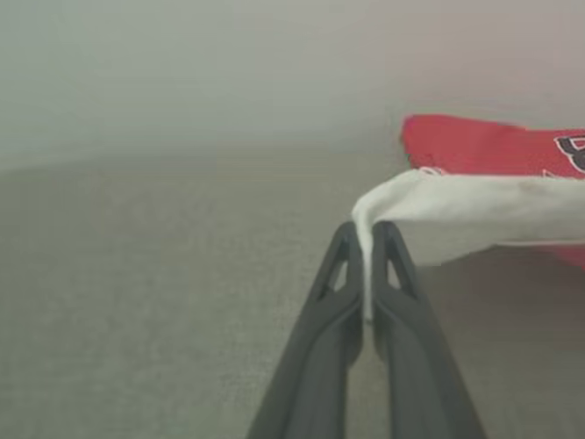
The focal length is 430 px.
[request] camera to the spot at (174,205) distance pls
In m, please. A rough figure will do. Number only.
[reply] 0.31
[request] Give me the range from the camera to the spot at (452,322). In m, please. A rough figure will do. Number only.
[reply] 0.21
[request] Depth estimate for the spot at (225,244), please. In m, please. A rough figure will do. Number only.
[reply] 0.27
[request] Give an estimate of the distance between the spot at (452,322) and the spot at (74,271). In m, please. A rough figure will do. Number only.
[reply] 0.22
